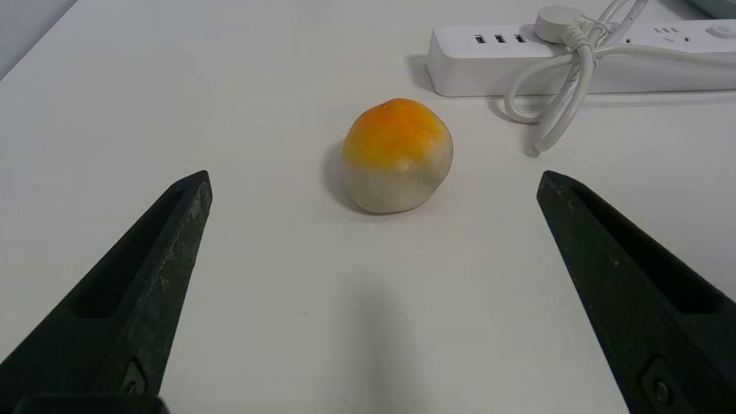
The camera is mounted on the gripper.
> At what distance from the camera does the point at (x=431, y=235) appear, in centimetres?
22.8 centimetres
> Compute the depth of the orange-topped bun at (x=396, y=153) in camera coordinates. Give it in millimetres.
214 millimetres
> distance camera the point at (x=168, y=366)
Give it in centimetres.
17.5 centimetres
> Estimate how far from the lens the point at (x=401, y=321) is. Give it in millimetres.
194 millimetres
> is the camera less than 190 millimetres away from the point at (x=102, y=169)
no
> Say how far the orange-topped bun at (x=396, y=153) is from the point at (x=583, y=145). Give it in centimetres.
13.8 centimetres
